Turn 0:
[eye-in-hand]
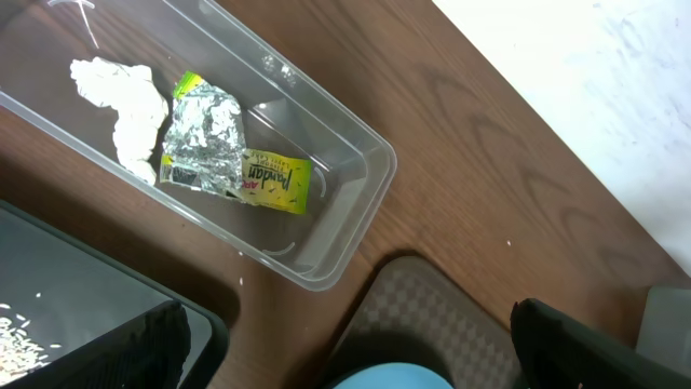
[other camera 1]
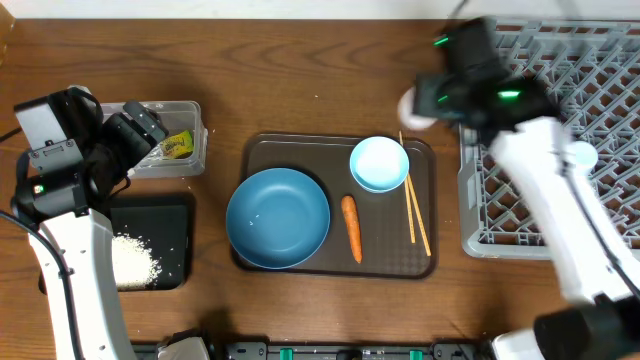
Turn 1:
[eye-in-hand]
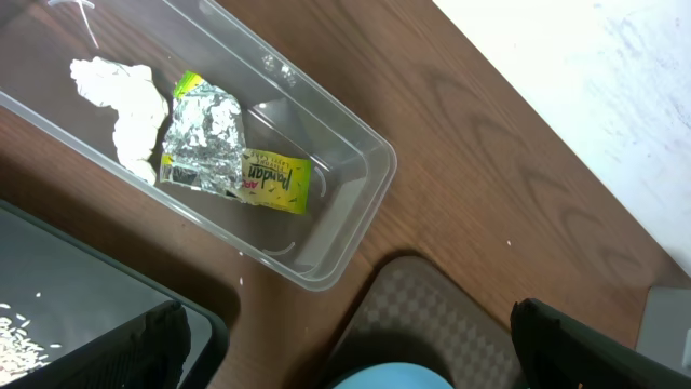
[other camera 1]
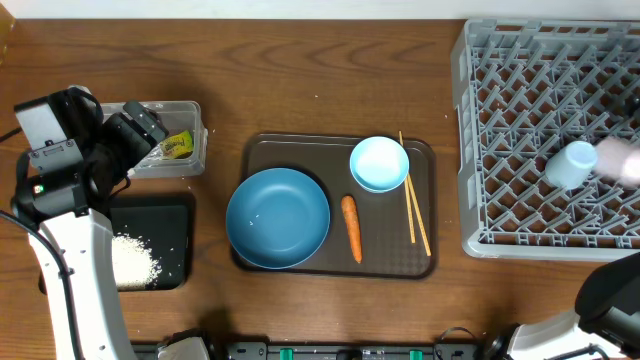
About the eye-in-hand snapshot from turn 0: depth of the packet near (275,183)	330 millimetres.
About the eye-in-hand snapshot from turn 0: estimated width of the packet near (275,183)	64 millimetres.
